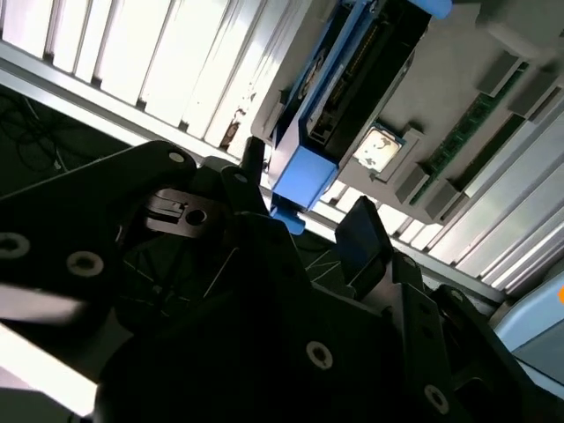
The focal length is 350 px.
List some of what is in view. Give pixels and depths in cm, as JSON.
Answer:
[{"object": "disk", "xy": [330, 97], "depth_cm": 14.9}, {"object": "tray", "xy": [458, 79], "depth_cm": 28.3}]

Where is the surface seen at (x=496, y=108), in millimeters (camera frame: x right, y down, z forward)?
(183, -86, 293)

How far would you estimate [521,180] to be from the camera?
1.097 feet

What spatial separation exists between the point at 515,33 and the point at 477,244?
282 millimetres

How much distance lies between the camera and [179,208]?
10.2cm

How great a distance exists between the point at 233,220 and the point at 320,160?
2.82 inches

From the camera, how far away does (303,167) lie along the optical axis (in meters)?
0.159

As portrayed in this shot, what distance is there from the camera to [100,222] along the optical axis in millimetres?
72

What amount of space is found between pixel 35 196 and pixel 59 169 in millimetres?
1405

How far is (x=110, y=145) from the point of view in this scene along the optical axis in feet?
3.957

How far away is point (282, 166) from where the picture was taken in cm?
16.6

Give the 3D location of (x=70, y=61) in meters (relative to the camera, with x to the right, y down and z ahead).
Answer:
(-0.176, -0.124, 0.287)

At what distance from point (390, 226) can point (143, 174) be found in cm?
31.4

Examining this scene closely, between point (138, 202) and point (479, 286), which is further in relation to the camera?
point (479, 286)

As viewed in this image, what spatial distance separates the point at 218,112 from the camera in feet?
1.012

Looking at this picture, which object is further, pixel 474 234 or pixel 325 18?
pixel 474 234

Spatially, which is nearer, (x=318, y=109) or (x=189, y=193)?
(x=189, y=193)

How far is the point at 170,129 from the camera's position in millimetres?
316
